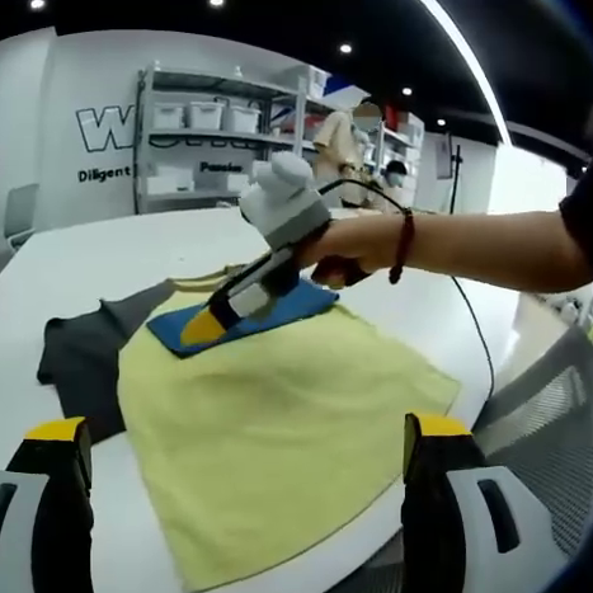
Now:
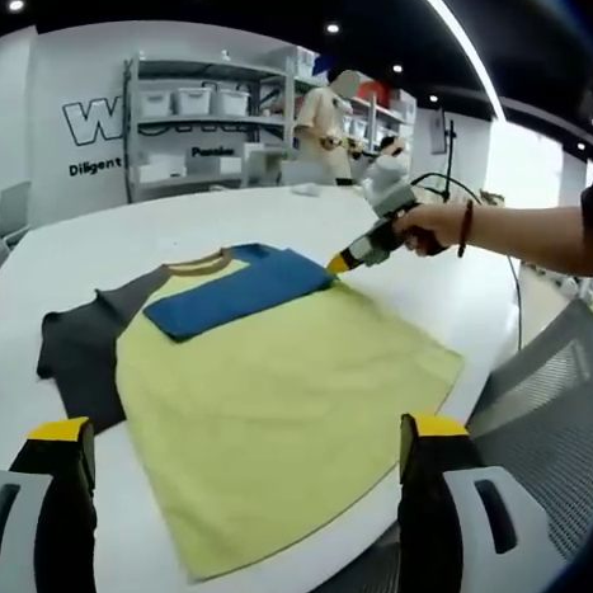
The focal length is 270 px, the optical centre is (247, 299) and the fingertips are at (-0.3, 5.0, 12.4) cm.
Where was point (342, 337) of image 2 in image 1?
[342, 359]
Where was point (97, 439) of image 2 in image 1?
[95, 447]
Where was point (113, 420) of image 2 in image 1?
[113, 431]
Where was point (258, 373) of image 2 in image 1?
[259, 393]
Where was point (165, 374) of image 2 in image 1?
[167, 389]
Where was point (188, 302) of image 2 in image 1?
[192, 319]
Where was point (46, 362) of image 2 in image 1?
[47, 368]
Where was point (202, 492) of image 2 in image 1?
[200, 505]
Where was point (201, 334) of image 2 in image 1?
[204, 351]
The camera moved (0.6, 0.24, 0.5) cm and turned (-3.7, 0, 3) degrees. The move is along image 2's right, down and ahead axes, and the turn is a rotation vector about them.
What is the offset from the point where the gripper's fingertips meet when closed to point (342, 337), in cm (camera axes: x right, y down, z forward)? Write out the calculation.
In image 1: (342, 359)
Lens distortion: small
Corrected for the turn = (342, 359) rotated by (3.7, 0, -3) degrees = (343, 336)
Shift in x = 343 - 342 = 1 px, too small to triangulate
Depth ≈ 31.0 cm
Right of the camera ≈ 11.5 cm
Down from the camera ≈ 4.6 cm
From the fingertips = (right, down, depth) - fingertips = (11.5, 4.6, 31.0) - (-0.3, 5.0, 12.4) = (11.8, -0.4, 18.6) cm
Between the fingers? no
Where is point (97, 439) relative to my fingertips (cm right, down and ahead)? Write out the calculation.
In image 1: (95, 447)
Lens distortion: too large to triangulate
Depth ≈ 18.5 cm
Right of the camera ≈ -13.1 cm
Down from the camera ≈ 12.2 cm
From the fingertips = (right, down, depth) - fingertips = (-13.1, 12.2, 18.5) - (-0.3, 5.0, 12.4) = (-12.8, 7.2, 6.1) cm
Between the fingers? no
